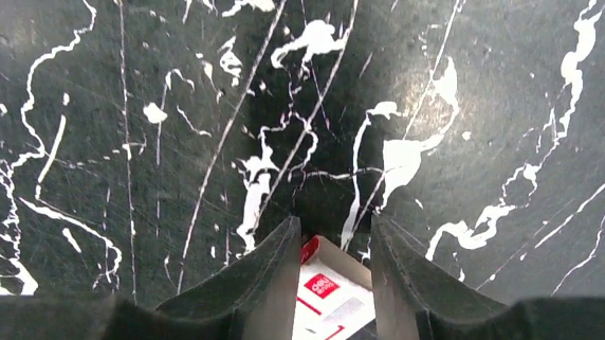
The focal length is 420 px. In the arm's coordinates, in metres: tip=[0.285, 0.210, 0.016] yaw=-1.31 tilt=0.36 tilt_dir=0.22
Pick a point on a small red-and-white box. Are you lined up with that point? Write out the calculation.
Small red-and-white box: pixel (330, 301)
Going straight down, the gripper lands at: (334, 223)
Offset right in the image ≈ -0.002 m
Offset up in the image ≈ -0.027 m
Image right, in the arm's axes = (cos(yaw), sin(yaw)) = (cos(-1.31), sin(-1.31)) = (0.258, -0.966)
Image up, in the arm's axes = (-sin(yaw), cos(yaw)) = (0.966, 0.258)
Move = offset right × image right + offset up × image up = -0.002 × (0.258, -0.966) + (-0.027) × (0.966, 0.258) = (-0.027, -0.005) m
Goal = tip + move = (0.285, 0.210) + (-0.027, -0.005) = (0.258, 0.205) m
Distance to move = √((-0.027)² + (-0.005)²) = 0.027 m
Lined up (within 0.02 m)? 0.027 ≥ 0.02, so no
